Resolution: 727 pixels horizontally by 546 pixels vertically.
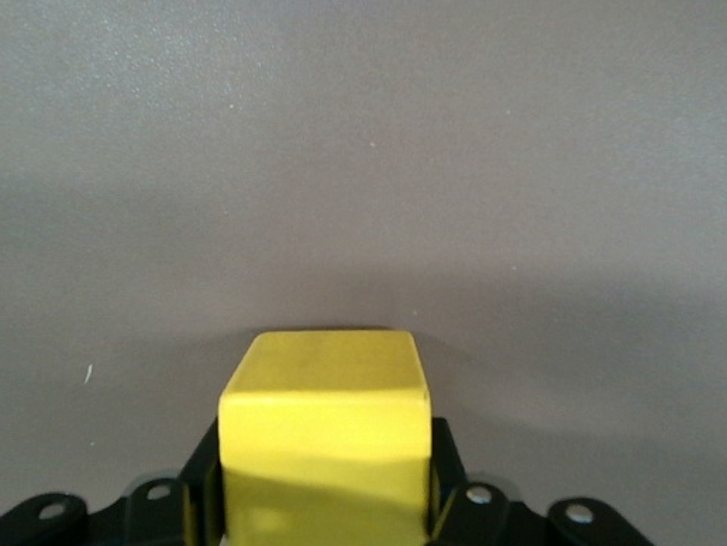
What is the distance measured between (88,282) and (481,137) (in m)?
0.134

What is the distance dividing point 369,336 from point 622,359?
84 millimetres

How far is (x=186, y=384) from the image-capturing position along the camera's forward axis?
7.19 inches

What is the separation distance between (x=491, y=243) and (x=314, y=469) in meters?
0.087

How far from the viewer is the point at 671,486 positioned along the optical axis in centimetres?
18.7

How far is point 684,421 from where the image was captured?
18.2 centimetres

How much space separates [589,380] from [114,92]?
17.8cm

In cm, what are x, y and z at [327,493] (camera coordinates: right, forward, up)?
(-0.8, 13.0, -5.1)

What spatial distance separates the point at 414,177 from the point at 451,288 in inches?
1.48

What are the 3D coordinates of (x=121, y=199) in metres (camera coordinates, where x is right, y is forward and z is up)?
(-0.077, 0.172, 0.023)

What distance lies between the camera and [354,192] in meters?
0.171

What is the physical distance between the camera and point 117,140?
0.555 feet

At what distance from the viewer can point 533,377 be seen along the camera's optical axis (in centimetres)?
18.1

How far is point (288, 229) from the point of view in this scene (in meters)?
0.173

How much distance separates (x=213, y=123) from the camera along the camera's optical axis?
0.551 ft

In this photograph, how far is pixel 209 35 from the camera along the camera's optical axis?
0.163 metres

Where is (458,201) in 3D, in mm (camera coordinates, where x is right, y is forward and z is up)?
(30, 171, 23)
